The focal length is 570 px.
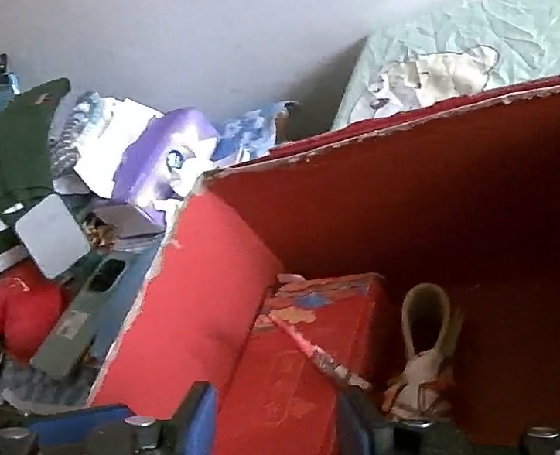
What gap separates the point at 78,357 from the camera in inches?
19.26

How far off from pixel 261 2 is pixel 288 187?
390 millimetres

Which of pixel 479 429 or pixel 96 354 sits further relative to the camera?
pixel 96 354

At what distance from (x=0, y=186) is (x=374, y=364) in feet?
1.60

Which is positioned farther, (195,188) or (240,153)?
(240,153)

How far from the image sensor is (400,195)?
0.916 feet

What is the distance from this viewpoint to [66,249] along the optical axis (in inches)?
21.06

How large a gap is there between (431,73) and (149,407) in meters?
0.37

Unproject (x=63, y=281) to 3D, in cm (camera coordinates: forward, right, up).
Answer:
(57.1, -22.8, -5.5)

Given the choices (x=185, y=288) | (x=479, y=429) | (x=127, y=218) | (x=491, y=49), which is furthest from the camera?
(x=127, y=218)

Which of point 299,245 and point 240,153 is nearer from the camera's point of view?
point 299,245

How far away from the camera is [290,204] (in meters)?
0.31

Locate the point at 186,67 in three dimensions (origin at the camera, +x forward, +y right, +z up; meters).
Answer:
(0.705, -0.118, 0.204)

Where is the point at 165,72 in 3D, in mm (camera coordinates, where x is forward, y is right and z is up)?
(719, -148, 203)

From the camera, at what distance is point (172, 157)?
58.6 cm

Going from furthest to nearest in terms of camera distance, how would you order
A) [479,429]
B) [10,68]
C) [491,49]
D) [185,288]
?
[10,68]
[491,49]
[185,288]
[479,429]

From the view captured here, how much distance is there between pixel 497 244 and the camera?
277 millimetres

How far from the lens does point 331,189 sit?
29.4cm

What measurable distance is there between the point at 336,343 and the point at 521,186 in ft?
0.40

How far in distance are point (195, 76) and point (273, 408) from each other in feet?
1.74

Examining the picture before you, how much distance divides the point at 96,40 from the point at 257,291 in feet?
1.70

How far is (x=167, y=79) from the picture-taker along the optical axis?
726 mm

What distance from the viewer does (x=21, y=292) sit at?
0.57 meters
